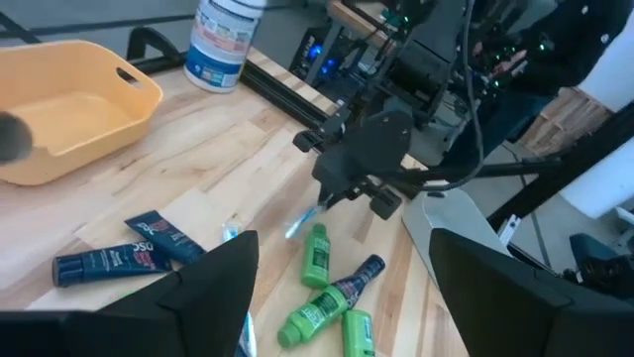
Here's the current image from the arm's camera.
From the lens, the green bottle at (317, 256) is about 44.3 centimeters away.
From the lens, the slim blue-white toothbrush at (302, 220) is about 50.8 centimeters away.
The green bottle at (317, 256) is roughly 3.6 centimeters across.
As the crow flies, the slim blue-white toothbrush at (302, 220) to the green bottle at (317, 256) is 8.0 centimeters.
